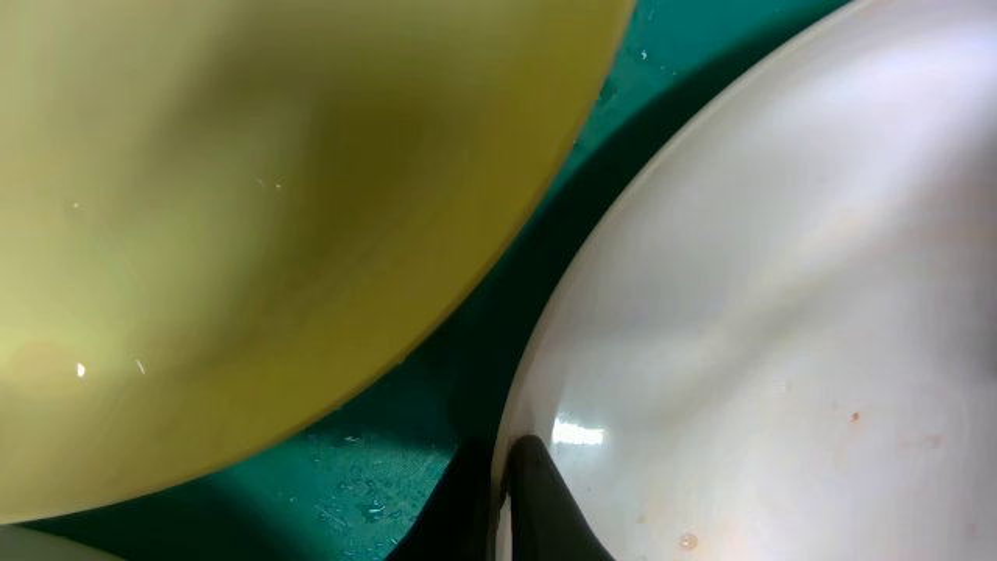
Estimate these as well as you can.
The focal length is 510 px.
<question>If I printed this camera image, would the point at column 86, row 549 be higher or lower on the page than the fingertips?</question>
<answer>lower</answer>
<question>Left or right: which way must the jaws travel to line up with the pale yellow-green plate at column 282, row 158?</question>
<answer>left</answer>
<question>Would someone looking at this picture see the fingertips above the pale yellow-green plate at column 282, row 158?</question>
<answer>no</answer>
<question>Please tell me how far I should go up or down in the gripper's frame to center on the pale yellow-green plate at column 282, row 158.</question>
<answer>up: 2.2 inches</answer>
